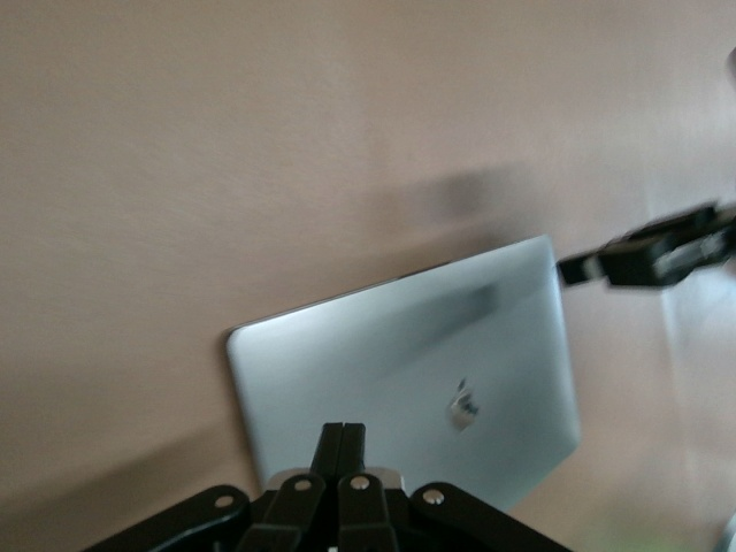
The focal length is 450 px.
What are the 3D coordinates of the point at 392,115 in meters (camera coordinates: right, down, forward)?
(0.015, -0.120, 0.323)

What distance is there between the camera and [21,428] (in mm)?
191

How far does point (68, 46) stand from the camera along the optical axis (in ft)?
0.677

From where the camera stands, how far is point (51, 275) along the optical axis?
19.9cm

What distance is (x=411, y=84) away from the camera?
1.097ft

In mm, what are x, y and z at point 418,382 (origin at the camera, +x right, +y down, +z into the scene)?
(33, 73, 321)

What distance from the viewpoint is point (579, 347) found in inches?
18.05

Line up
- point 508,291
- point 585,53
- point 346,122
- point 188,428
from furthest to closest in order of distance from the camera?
point 585,53 → point 508,291 → point 346,122 → point 188,428

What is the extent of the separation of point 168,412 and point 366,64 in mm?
255

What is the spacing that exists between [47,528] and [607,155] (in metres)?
0.583

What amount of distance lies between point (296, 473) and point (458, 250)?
0.260 m

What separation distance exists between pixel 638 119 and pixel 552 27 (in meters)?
0.197

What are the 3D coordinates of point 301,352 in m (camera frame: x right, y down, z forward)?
(-0.042, 0.043, 0.267)

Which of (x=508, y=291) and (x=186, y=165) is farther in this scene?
(x=508, y=291)

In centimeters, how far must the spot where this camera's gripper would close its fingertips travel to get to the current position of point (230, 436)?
10.8

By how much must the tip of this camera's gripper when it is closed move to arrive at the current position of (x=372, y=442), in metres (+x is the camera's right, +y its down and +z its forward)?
(0.011, 0.045, 0.130)

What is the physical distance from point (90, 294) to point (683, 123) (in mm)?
776

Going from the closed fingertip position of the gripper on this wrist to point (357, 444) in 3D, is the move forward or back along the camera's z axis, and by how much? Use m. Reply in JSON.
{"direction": "back", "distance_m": 0.021}

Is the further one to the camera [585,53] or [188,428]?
[585,53]

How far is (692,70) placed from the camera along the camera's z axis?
0.681 meters

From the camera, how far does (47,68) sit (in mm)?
201

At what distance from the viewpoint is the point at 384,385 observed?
303 mm

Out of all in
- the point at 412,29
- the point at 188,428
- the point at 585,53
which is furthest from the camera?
the point at 585,53

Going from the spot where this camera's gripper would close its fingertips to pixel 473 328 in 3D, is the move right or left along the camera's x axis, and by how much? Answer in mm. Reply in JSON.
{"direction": "right", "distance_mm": 92}

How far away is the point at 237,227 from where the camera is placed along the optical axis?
252 millimetres

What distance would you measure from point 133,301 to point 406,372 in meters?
0.180

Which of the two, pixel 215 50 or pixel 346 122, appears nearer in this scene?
pixel 215 50
